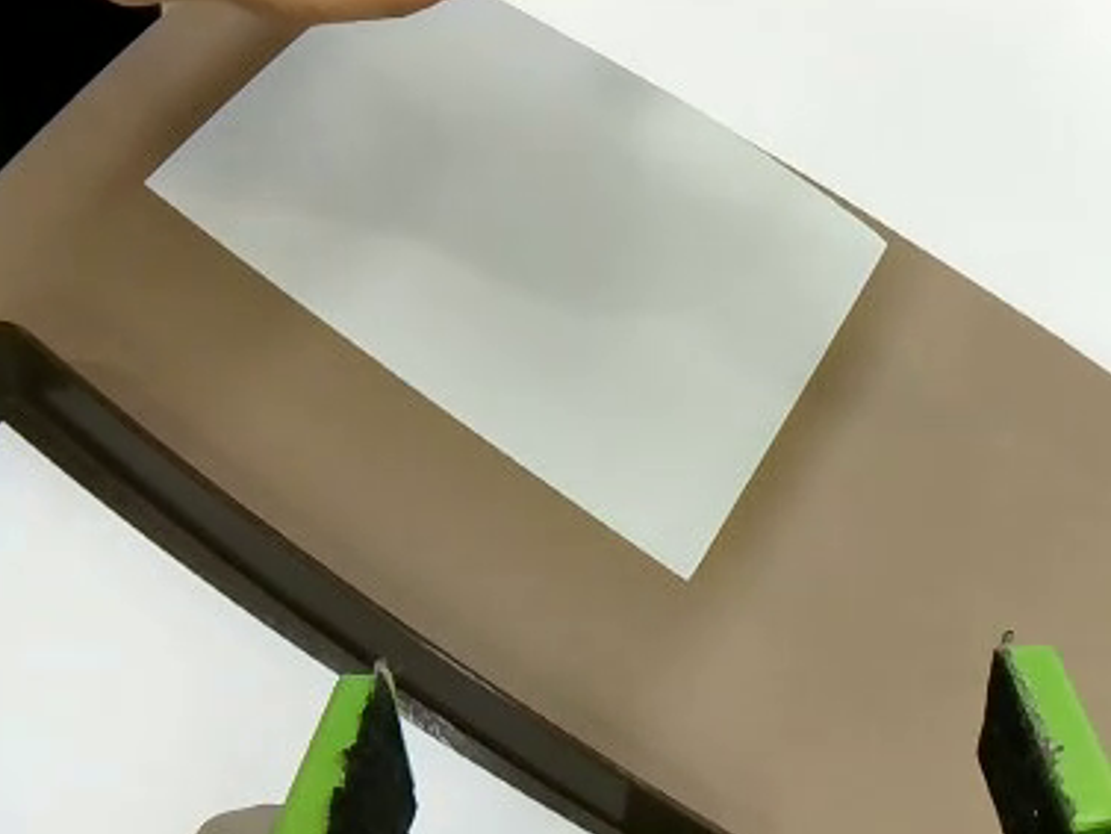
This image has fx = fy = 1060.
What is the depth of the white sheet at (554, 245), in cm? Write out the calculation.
Actual size ≈ 29.6 cm
Edge pixels: (283, 55), (789, 411)
Size in pixels = √((789 - 283)² + (411 - 55)²) = 619 px
Depth = focal length × actual size / size in pixels = 1060 × 29.6 / 619 = 50.7 cm
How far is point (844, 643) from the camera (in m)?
0.453
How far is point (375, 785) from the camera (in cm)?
12.1
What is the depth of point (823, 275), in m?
0.520
